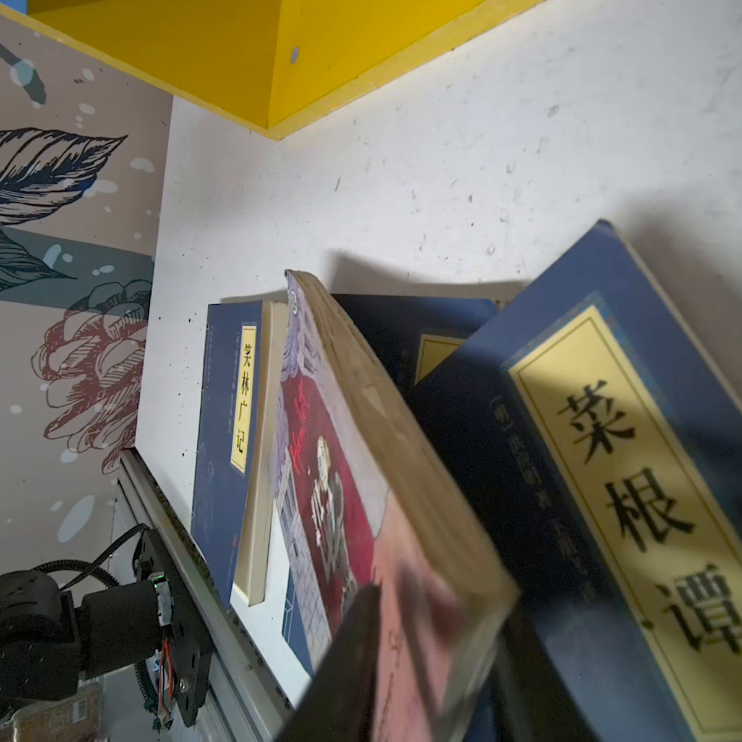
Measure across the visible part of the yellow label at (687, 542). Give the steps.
Real span ≈ 2.9 cm
Edges: (619, 585), (726, 519)
Span in pixels = √((726 - 619)² + (585 - 519)²) = 126 px
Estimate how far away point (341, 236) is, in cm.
23.5
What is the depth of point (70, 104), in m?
0.521
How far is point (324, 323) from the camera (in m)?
0.153
